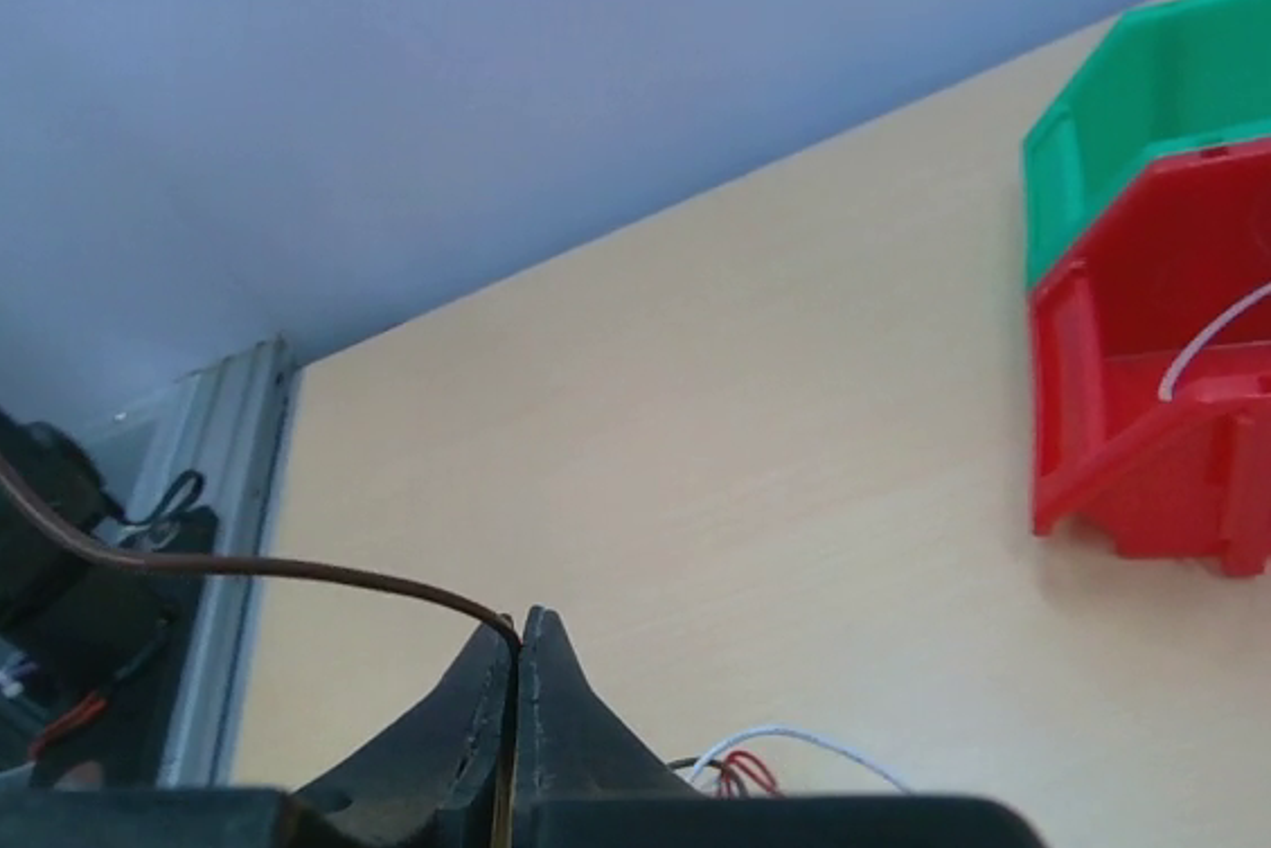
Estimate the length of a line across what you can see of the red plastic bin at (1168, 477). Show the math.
True span ≈ 12.9 cm
Edges: (1150, 165), (1150, 555)
Apparent span = 555 - 165 = 390 px
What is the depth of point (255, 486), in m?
0.54
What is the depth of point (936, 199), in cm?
46.6
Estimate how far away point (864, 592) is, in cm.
31.8
